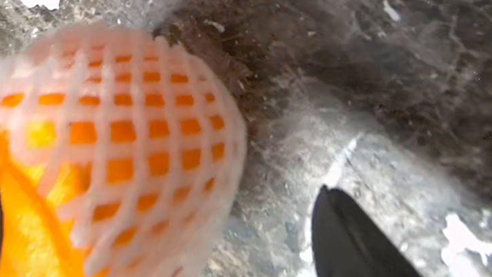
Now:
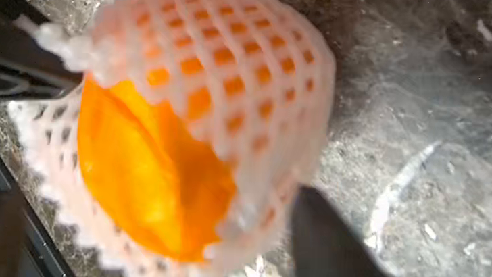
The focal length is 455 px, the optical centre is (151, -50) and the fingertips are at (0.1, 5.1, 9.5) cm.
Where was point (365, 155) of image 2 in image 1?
[293, 157]
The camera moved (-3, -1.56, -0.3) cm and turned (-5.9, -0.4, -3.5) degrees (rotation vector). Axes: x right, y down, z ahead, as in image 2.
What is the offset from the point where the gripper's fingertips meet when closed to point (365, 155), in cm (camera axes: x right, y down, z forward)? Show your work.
Same point in image 1: (293, 157)
Lens distortion: small
Without the rotation = (293, 157) rotated by (5.9, 0.4, 3.5) degrees = (280, 111)
Disparity in x = 280 - 365 = -85 px
Pixels from centre = 280 - 151 = 129 px
Depth = (focal length * move right - pixels from centre * move ahead) / disparity = (455 * (-3) - 129 * (-0.3)) / (-85) = (-1365 - (-38.7)) / (-85) = -1326.3 / (-85) = 15.6 cm
Right of the camera ~ 7.3 cm
Down from the camera ~ 6.5 cm
Offset = (right, down, depth) - fingertips = (7.3, 6.5, 15.6) - (0.1, 5.1, 9.5) = (7.2, 1.4, 6.1) cm
Between the fingers? no
